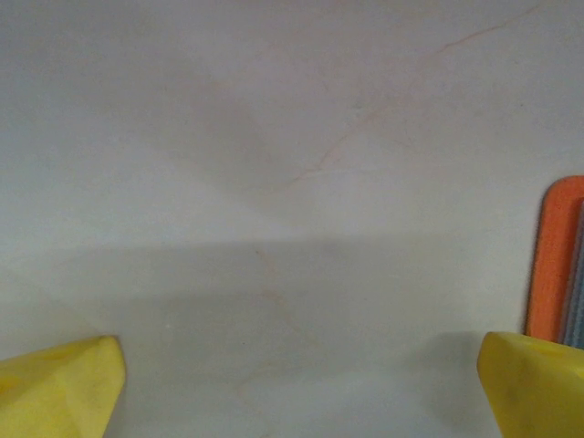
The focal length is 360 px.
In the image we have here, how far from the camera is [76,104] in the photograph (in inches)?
3.06

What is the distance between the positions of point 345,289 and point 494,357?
0.128ft

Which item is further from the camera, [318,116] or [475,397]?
[475,397]

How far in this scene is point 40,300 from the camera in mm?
87

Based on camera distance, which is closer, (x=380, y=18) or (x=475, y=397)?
(x=380, y=18)

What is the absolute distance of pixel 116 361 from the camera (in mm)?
93

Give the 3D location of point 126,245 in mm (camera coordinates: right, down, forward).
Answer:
(-40, 6, 86)

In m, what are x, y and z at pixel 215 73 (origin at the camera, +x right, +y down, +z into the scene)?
(-0.017, -0.032, 0.079)

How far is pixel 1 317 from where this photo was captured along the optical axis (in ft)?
0.28

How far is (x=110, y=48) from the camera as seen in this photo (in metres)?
0.08

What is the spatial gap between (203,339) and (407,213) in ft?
0.20

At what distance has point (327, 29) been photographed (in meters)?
0.08

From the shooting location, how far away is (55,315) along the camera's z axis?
3.46 inches

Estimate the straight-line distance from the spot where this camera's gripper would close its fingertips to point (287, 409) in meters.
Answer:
0.02

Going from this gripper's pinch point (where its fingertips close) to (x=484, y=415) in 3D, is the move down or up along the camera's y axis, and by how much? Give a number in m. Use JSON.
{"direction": "down", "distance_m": 0.025}

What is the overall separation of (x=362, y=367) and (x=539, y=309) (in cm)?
5.2

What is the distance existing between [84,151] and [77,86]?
1.4 cm

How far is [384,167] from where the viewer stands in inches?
3.44

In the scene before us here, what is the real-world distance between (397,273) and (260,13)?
0.07m

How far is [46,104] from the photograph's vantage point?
0.253 feet

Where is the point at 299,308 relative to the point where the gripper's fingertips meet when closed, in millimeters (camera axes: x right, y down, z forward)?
(0, -11, 0)

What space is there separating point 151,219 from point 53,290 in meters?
0.03

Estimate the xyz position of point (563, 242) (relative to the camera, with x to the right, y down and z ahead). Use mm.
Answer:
(72, 6, 95)

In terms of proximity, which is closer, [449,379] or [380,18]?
[380,18]

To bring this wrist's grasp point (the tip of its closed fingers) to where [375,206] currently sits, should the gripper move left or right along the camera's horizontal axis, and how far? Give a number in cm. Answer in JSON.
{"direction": "right", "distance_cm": 1.9}
